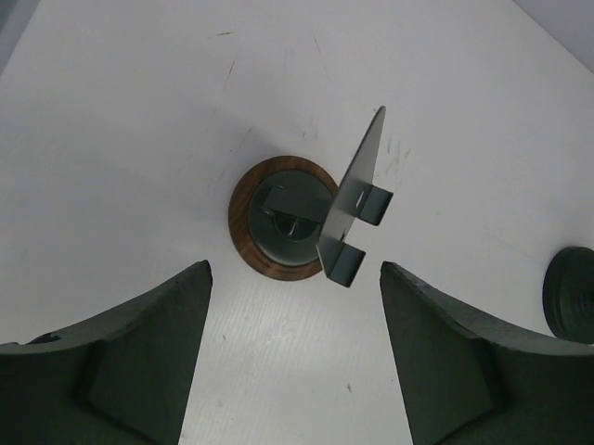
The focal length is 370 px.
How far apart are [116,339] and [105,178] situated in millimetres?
183

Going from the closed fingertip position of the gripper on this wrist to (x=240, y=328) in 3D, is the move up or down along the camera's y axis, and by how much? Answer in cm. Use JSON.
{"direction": "down", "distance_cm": 5.5}

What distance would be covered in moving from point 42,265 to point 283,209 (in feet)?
0.490

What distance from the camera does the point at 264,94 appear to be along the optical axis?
0.276m

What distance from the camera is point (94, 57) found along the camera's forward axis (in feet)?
0.755

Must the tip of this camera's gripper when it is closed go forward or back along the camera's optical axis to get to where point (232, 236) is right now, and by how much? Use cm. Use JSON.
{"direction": "forward", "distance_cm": 10.9}

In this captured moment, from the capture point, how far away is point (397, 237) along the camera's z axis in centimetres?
32.0

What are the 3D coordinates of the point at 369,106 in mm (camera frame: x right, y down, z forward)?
(61, -106, 315)

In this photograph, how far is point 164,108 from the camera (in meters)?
0.246

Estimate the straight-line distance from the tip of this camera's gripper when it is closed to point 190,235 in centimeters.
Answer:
12.5

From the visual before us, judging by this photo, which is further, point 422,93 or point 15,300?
point 422,93

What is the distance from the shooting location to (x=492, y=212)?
1.214 ft

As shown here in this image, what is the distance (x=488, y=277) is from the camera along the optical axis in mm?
364

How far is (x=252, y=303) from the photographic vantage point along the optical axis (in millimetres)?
265

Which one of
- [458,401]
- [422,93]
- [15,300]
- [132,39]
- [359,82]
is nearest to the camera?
[458,401]

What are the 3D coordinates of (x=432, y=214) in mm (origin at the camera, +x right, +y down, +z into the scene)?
(123, -13, 337)

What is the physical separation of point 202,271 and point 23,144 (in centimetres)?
15.8

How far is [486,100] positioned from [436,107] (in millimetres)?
72

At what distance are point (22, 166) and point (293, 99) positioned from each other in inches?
7.34

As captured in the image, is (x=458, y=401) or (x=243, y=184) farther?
(x=243, y=184)

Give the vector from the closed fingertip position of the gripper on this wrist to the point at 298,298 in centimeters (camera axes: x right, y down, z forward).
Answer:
(0.1, 3.7, 13.0)

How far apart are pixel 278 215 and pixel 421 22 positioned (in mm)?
243

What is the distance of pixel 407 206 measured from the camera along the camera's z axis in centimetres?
32.6

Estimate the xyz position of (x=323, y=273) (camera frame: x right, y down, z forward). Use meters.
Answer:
(0.019, 0.035, 0.289)

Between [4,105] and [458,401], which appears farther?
[4,105]

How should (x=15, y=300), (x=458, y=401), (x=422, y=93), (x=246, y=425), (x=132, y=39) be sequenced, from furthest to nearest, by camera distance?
(x=422, y=93)
(x=246, y=425)
(x=132, y=39)
(x=15, y=300)
(x=458, y=401)

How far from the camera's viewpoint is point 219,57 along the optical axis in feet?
0.863
